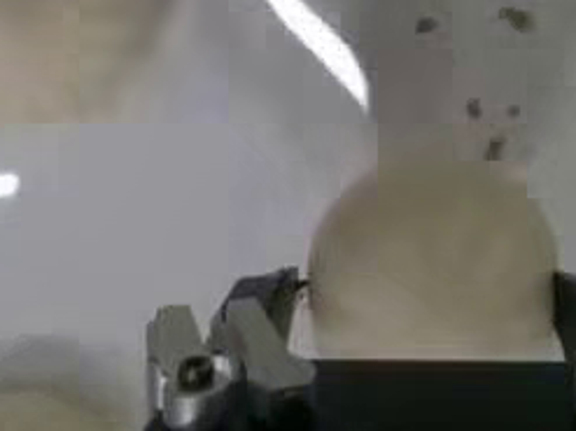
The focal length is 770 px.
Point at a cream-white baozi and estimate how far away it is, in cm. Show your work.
Location: (432, 264)
Edge pixels: (308, 258), (556, 258)
Apparent span = 556 - 308 = 248 px
True span ≈ 7.3 cm
Distance from the camera = focal length · true span / apparent span = 770 · 7.3 / 248 = 22.7 cm
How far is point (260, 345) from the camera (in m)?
0.164
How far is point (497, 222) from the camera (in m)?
0.224
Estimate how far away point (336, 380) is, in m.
0.157
